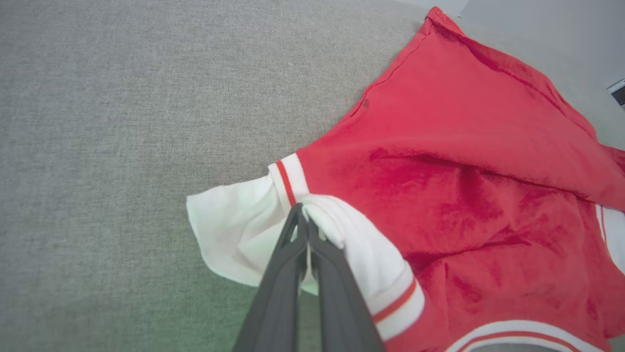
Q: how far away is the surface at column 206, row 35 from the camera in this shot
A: 18.8 cm
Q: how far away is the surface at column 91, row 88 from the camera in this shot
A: 14.7 cm
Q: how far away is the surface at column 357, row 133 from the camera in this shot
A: 17.3 cm
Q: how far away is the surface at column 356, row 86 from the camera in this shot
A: 20.5 cm
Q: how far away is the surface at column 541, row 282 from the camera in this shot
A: 15.0 cm
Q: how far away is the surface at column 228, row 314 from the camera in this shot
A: 12.1 cm
